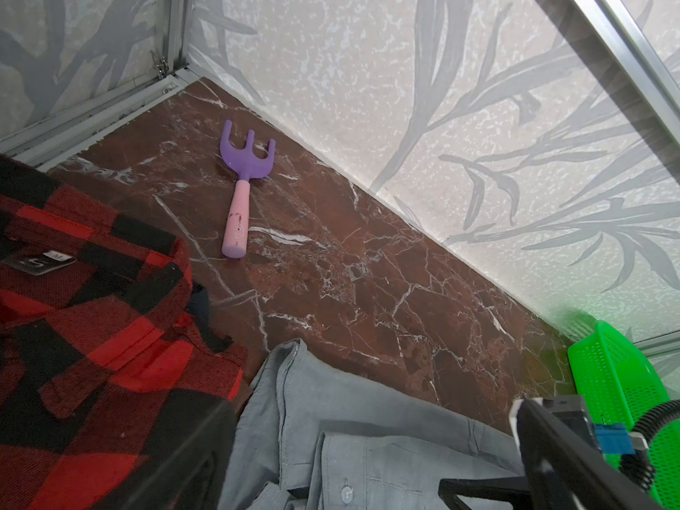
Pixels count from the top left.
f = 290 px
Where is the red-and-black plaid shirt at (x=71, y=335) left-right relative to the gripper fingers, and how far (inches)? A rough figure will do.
left: 7

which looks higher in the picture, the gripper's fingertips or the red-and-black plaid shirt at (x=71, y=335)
the red-and-black plaid shirt at (x=71, y=335)

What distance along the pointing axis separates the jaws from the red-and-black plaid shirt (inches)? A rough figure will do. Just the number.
3

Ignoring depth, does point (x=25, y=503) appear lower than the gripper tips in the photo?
yes

